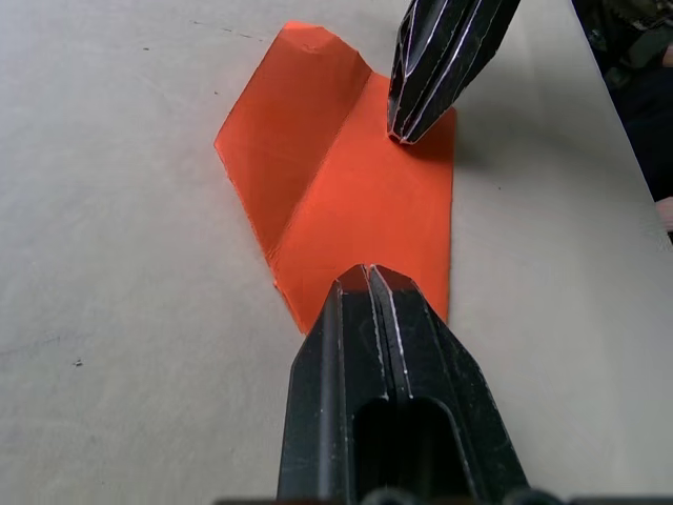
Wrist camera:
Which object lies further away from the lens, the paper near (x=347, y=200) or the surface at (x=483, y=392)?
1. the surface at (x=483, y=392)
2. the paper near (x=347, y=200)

2. the paper near (x=347, y=200)

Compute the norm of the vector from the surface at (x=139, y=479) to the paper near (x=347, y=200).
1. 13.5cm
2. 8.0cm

2. 8.0cm

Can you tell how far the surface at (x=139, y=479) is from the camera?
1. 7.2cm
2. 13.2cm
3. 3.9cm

1. 7.2cm

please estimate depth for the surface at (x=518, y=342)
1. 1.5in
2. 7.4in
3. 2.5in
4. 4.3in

4. 4.3in

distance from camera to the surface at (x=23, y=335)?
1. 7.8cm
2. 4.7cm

1. 7.8cm

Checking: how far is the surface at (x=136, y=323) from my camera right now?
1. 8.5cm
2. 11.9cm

1. 8.5cm

